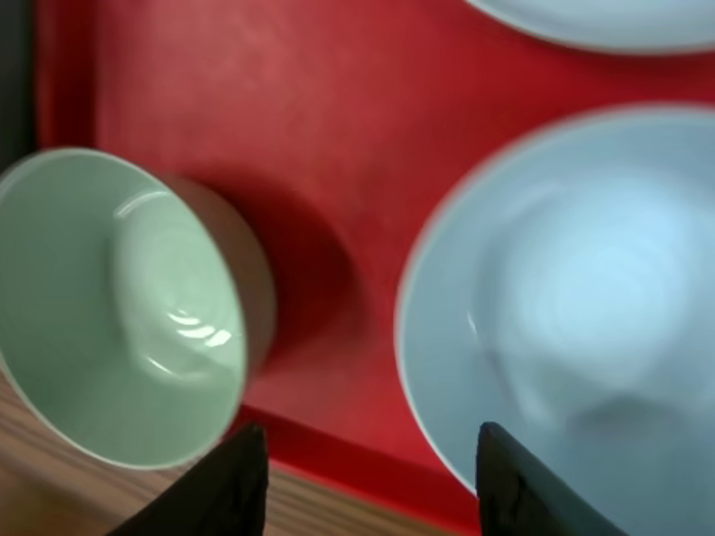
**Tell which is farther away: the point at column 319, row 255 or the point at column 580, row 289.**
the point at column 319, row 255

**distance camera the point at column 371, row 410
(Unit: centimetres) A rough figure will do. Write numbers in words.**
twenty centimetres

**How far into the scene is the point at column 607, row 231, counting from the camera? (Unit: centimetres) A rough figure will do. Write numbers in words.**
fifteen centimetres

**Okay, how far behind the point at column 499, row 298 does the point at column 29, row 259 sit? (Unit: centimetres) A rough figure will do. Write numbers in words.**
three centimetres

